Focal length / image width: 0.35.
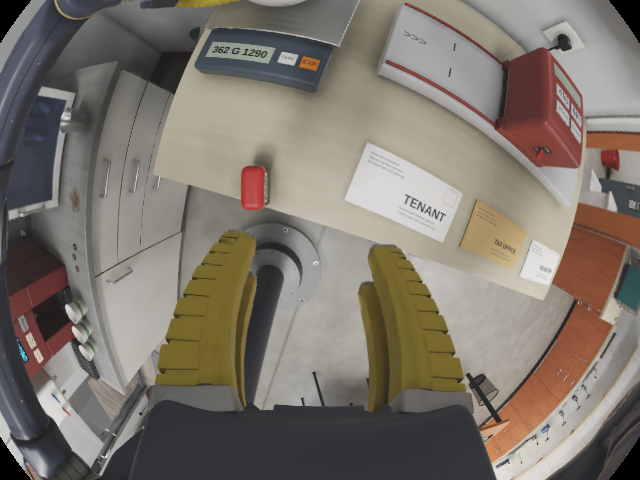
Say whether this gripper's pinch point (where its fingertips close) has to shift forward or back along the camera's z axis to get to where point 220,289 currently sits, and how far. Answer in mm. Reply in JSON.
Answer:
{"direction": "back", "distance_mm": 61}

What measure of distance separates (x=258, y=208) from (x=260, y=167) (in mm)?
54

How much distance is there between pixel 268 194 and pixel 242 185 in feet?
0.19

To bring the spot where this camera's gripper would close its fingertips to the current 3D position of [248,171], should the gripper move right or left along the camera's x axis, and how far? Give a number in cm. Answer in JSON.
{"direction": "left", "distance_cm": 8.5}

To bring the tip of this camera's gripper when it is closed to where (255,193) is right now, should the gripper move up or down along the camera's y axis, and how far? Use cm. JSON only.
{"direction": "up", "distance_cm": 7.9}

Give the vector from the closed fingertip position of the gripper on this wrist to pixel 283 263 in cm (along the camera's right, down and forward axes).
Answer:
(-17.7, 9.8, 97.6)

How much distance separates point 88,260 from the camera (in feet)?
1.42

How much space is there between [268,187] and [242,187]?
55 mm

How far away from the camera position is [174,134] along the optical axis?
12.11 inches

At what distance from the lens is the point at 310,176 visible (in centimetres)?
33.9

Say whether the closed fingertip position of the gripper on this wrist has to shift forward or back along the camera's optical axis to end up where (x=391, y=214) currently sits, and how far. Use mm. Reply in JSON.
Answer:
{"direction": "forward", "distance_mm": 209}

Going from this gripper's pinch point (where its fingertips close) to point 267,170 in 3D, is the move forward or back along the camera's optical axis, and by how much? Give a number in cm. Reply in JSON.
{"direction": "forward", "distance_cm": 16.3}

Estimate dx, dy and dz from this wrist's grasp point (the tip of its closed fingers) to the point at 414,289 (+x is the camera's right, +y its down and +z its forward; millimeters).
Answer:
(51, 4, -46)

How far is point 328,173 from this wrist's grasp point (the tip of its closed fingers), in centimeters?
23.0

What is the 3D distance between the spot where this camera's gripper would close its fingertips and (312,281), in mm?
1131

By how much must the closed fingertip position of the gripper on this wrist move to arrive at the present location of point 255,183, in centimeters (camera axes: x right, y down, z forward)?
(-7.6, -9.2, 12.8)

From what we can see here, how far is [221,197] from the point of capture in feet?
3.79

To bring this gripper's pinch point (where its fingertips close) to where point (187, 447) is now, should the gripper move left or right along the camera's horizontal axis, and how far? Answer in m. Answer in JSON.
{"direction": "left", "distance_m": 0.022}

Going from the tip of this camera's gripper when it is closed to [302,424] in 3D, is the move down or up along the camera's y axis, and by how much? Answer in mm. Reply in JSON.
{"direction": "down", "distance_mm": 24}

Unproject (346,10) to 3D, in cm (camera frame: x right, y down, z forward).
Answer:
(4.1, -35.3, 21.8)
